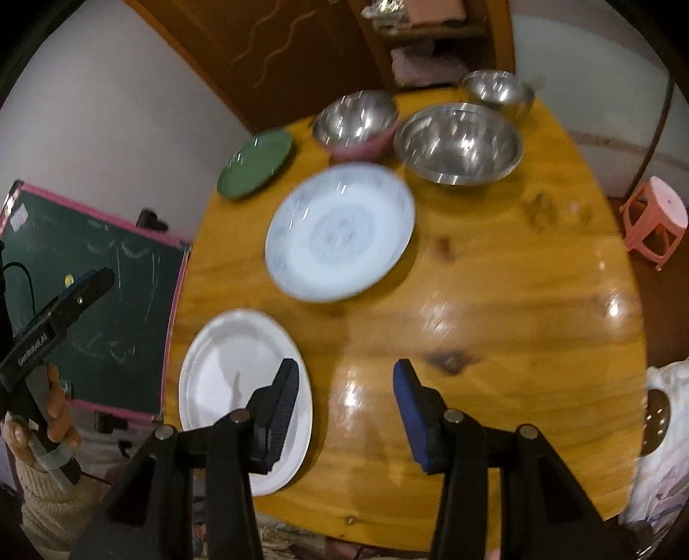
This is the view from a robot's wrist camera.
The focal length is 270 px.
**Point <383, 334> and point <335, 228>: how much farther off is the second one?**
6 centimetres

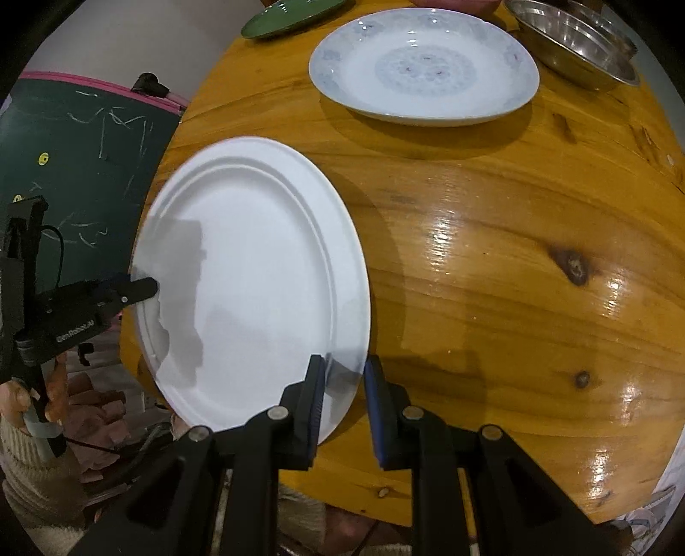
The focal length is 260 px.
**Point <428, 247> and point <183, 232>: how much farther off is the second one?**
4 centimetres

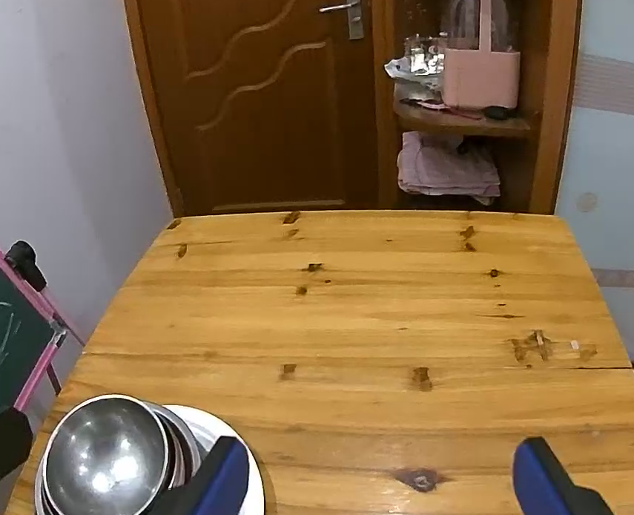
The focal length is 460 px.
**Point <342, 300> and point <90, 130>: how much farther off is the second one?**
75 centimetres

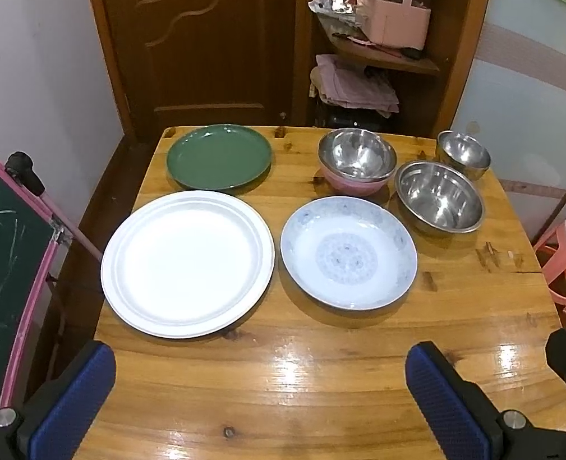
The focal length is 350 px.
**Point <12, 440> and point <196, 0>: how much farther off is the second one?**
111 centimetres

